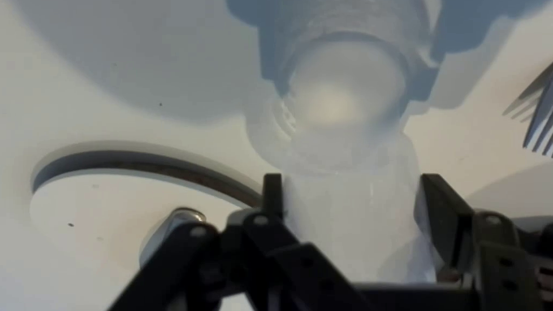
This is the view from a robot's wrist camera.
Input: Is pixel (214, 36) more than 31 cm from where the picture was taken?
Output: Nope
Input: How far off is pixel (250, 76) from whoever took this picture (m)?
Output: Approximately 0.181 m.
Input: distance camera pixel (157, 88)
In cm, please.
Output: The camera is 19.3 cm from pixel (157, 88).
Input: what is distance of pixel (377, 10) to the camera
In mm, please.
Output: It's 149 mm away.
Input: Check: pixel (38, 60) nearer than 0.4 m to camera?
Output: Yep
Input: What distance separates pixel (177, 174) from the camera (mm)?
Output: Roughly 236 mm from the viewpoint.
